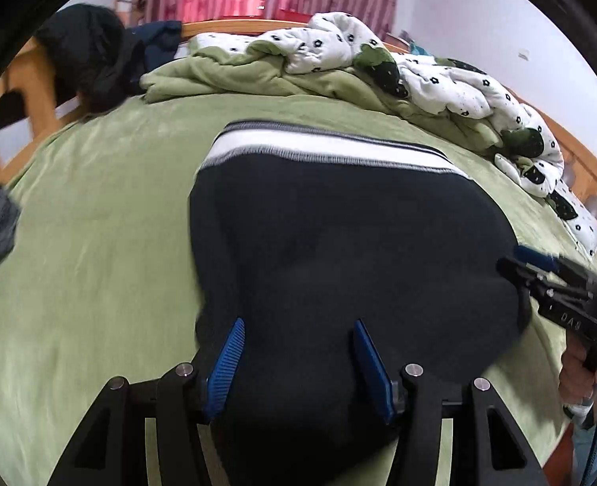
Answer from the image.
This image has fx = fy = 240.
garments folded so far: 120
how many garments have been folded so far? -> 120 garments
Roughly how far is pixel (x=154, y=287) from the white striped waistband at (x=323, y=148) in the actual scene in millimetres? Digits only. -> 184
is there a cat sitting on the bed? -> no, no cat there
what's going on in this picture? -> a black piece of clothing with a white stripe is laid out on a green bed, with black and blue grippers around it and a bunched-up patterned blanket behind.
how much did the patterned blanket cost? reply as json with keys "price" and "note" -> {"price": null, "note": "can't tell the price from a photo"}
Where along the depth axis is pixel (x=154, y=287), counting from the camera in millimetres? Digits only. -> 156
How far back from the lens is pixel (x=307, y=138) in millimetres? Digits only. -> 218
